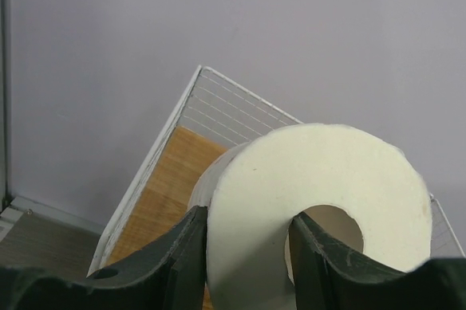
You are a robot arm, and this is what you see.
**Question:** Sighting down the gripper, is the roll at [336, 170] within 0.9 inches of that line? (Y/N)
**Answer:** N.

